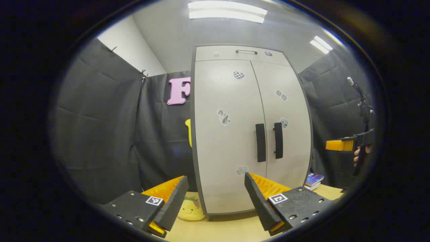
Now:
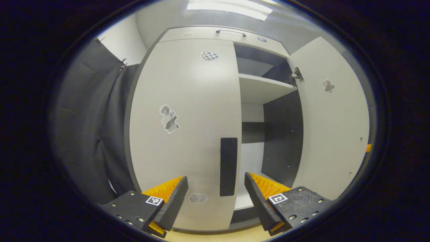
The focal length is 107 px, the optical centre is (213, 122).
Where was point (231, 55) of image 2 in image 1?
[252, 73]
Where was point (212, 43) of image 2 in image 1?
[236, 63]
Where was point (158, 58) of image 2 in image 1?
[204, 77]
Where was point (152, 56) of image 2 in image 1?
[197, 75]
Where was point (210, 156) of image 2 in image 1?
[249, 137]
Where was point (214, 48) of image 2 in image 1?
[240, 68]
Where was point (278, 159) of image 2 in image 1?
hidden
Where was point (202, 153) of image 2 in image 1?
[244, 136]
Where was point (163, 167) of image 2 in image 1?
[220, 148]
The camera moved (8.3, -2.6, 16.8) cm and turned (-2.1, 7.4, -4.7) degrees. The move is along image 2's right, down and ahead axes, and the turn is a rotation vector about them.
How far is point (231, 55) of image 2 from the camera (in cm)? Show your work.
In image 1: (252, 73)
Lens distortion: too large to triangulate
Estimated depth ≈ 25.2 cm
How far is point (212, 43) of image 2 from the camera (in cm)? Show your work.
In image 1: (236, 63)
Lens distortion: too large to triangulate
Estimated depth ≈ 25.1 cm
